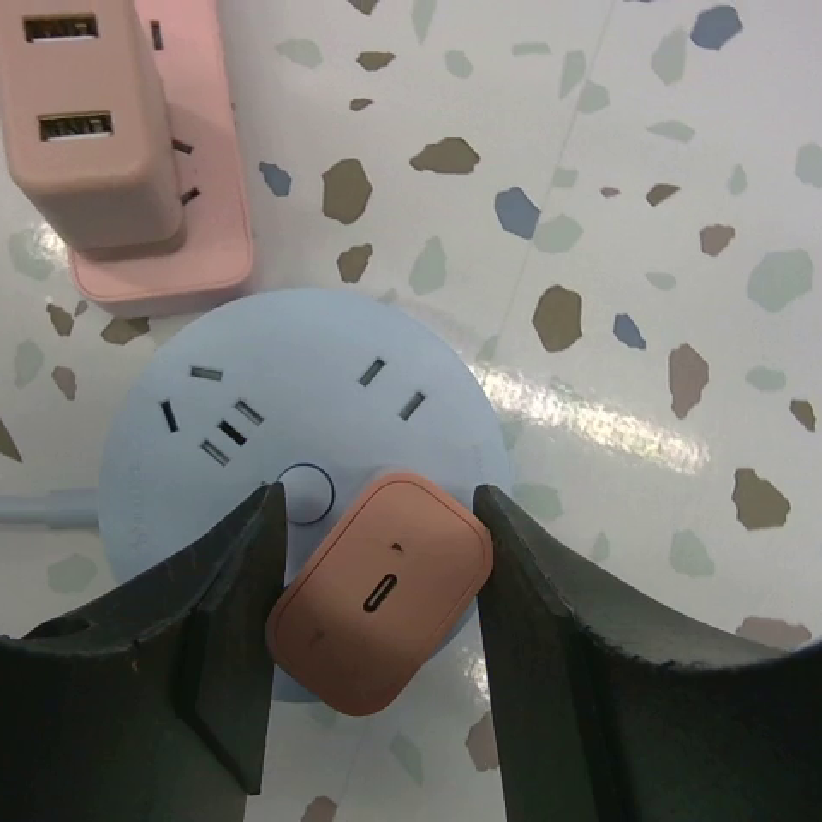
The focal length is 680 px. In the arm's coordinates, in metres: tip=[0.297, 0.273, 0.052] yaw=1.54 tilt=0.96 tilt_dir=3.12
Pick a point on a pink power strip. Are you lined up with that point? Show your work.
Pink power strip: pixel (204, 273)
Going straight down, the gripper lands at: (380, 502)
Gap right in the picture ≈ -0.043 m
Gap up in the picture ≈ 0.056 m
Picture right, in the arm's axes = (cos(yaw), sin(yaw)) = (cos(1.54), sin(1.54)) = (0.031, 1.000)
Picture up, in the arm's axes = (-sin(yaw), cos(yaw)) = (-1.000, 0.031)
Move = gap right × picture right + gap up × picture up = -0.043 × (0.031, 1.000) + 0.056 × (-1.000, 0.031) = (-0.057, -0.041) m
New position = tip + move = (0.297, 0.273) + (-0.057, -0.041) = (0.240, 0.232) m
Length of the move = √((-0.057)² + (-0.041)²) = 0.070 m
Lined up (within 0.02 m)? 0.070 ≥ 0.02, so no
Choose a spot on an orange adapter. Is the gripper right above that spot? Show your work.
Orange adapter: pixel (112, 86)
Going straight down, the gripper lands at: (380, 502)
Gap right in the picture ≈ -0.047 m
Gap up in the picture ≈ 0.076 m
Picture right, in the arm's axes = (cos(yaw), sin(yaw)) = (cos(1.54), sin(1.54)) = (0.031, 1.000)
Picture up, in the arm's axes = (-sin(yaw), cos(yaw)) = (-1.000, 0.031)
Move = gap right × picture right + gap up × picture up = -0.047 × (0.031, 1.000) + 0.076 × (-1.000, 0.031) = (-0.077, -0.045) m
New position = tip + move = (0.297, 0.273) + (-0.077, -0.045) = (0.220, 0.228) m
Length of the move = √((-0.077)² + (-0.045)²) = 0.089 m
Lined up (within 0.02 m)? 0.089 ≥ 0.02, so no
